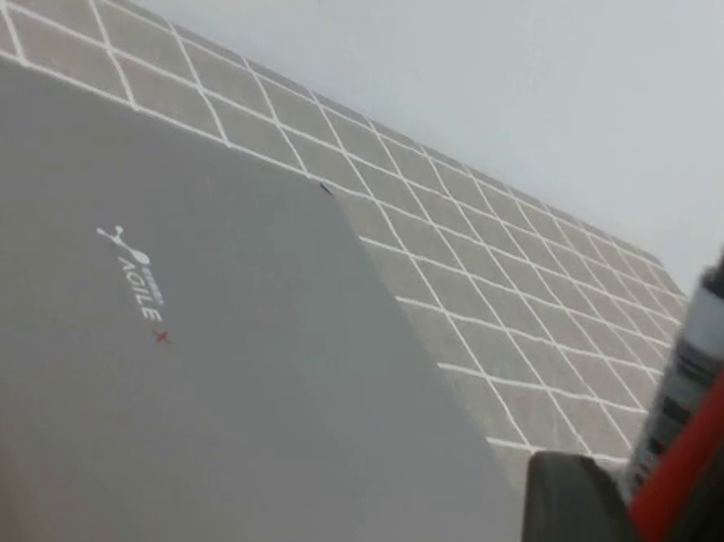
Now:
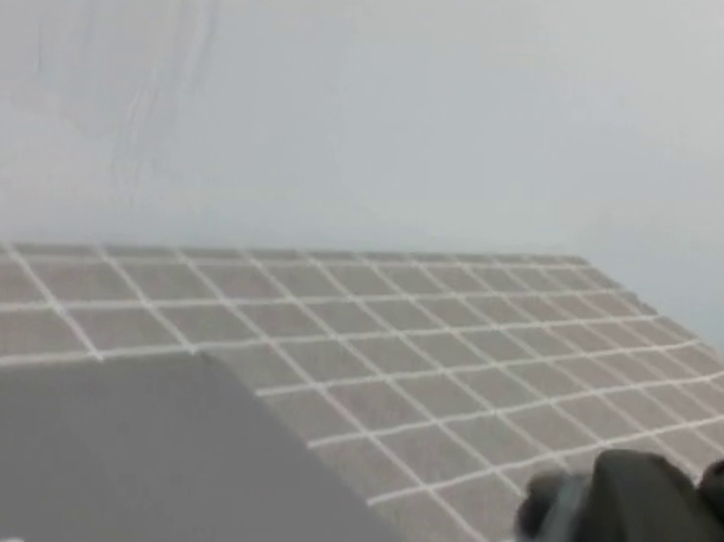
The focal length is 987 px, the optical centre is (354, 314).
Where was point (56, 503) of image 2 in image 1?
[178, 242]
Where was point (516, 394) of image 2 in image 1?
[577, 340]
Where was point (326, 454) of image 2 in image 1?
[409, 312]
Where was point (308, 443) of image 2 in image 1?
[395, 296]
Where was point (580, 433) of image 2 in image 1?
[625, 394]
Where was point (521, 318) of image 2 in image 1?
[593, 282]
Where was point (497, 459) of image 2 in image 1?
[550, 382]
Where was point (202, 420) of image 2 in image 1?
[309, 236]
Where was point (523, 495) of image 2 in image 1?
[567, 419]
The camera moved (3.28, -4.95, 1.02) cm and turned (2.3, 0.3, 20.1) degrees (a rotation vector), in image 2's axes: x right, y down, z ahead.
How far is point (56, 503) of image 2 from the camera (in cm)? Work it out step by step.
Same point in image 1: (178, 242)
Lens distortion: small
With the camera's turn undone = (178, 242) rotated by (-2.3, -0.3, -20.1) degrees = (166, 347)
Shift in y = 347 − 503 = -156 px
Pixels from centre = 347 − 314 = 33 px
Depth = (focal length × move down − pixels from centre × move ahead) ÷ shift = (987 × (-4.95) − 33 × 1.02) ÷ (-156) = (-4885.65 − 33.66) ÷ (-156) = -4919.31 ÷ (-156) = 31.5 cm
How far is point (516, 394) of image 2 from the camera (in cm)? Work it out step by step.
Same point in image 1: (577, 340)
Lens distortion: small
With the camera's turn undone = (577, 340) rotated by (-2.3, -0.3, -20.1) degrees = (574, 302)
Shift in y = 302 − 394 = -92 px
Pixels from centre = 302 − 314 = -12 px
Depth = (focal length × move down − pixels from centre × move ahead) ÷ shift = (987 × (-4.95) − (-12) × 1.02) ÷ (-92) = (-4885.65 − (-12.24)) ÷ (-92) = -4873.41 ÷ (-92) = 53.0 cm
